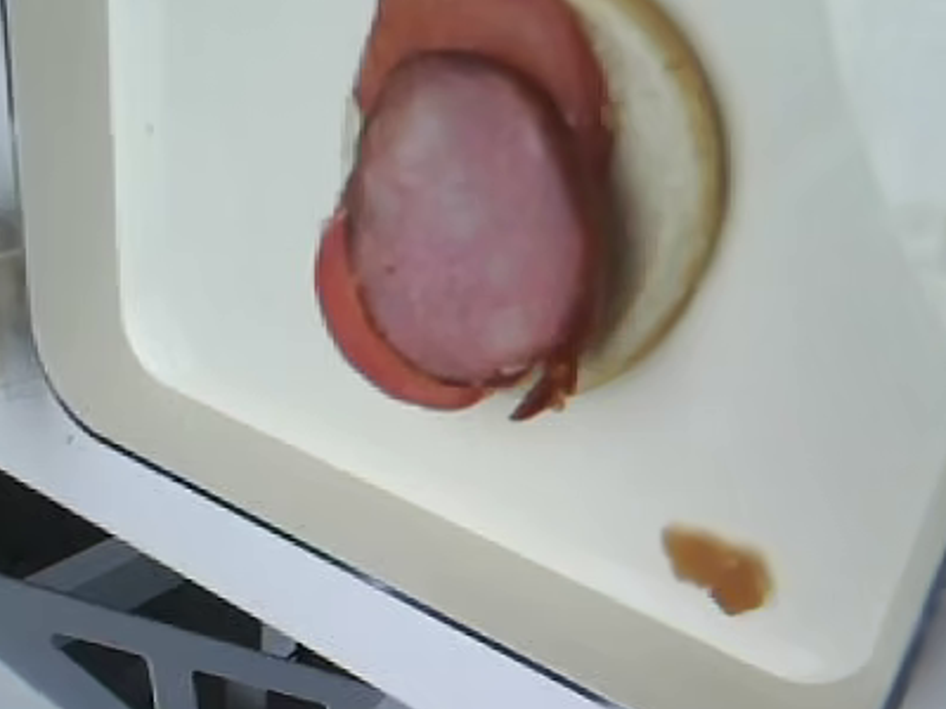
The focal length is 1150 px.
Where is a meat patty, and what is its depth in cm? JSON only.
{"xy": [471, 230], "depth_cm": 21.4}
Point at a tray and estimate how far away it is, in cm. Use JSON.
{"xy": [812, 421], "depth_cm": 22.8}
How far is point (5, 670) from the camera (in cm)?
46.2
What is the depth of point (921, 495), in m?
0.22
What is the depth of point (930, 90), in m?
0.19
